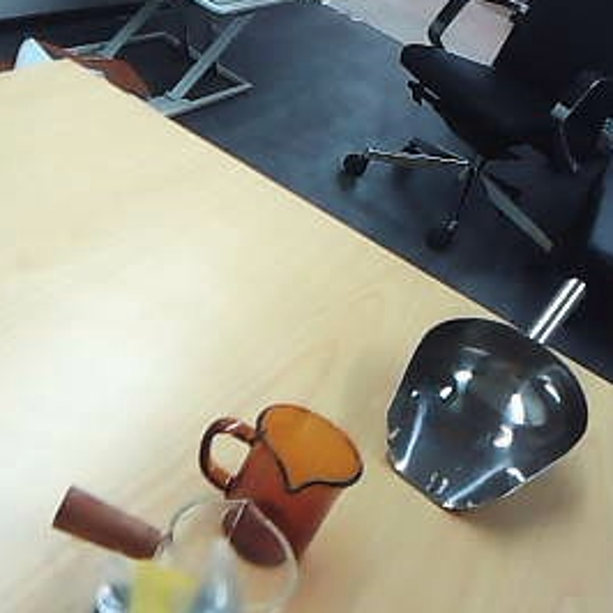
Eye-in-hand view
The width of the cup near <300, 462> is 6.6 centimeters.
